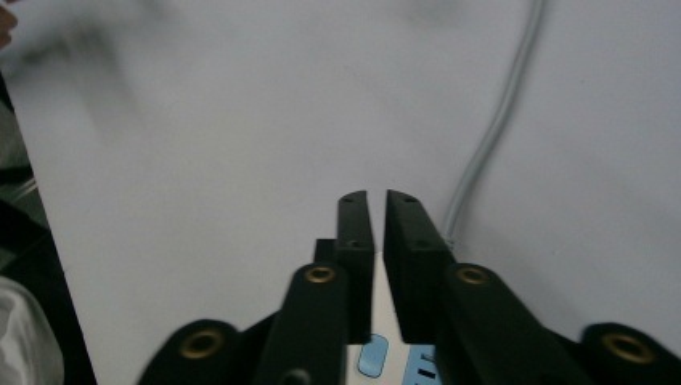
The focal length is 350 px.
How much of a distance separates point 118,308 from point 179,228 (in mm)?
65

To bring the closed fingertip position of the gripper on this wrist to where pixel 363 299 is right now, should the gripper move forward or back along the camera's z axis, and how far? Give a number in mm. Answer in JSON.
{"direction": "back", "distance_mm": 36}

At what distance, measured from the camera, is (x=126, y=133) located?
29.6cm

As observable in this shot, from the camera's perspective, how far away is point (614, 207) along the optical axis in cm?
18.6

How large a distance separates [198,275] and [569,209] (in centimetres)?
22.7

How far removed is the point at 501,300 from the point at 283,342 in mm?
39

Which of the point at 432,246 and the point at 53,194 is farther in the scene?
the point at 53,194

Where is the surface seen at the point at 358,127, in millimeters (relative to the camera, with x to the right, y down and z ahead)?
(13, -45, 244)

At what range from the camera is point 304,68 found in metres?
0.28

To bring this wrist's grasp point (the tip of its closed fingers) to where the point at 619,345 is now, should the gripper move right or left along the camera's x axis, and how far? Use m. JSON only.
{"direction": "right", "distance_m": 0.035}

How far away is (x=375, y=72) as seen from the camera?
259 millimetres

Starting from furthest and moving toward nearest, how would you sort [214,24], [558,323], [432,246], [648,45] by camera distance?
[214,24], [648,45], [558,323], [432,246]

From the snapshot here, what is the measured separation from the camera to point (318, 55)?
28.0cm

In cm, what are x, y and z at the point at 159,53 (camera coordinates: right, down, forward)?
(-17.0, -13.1, 32.7)

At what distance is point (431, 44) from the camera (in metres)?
0.26

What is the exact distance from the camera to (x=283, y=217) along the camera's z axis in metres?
0.23

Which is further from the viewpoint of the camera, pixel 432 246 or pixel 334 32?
pixel 334 32

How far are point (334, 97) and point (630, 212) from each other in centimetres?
19.3

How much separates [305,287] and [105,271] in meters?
0.24

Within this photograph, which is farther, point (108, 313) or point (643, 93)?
point (108, 313)

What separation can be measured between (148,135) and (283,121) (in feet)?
0.39

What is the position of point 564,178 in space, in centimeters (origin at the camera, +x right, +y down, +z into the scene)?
(12.8, -0.8, 19.8)

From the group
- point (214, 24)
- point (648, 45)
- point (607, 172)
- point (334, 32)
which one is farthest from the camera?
point (214, 24)

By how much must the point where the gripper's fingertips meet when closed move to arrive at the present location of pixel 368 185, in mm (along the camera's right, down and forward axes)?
(10, -11, 113)

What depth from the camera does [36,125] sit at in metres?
0.33

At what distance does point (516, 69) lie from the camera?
23.2cm

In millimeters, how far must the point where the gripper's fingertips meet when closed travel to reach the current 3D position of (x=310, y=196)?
123
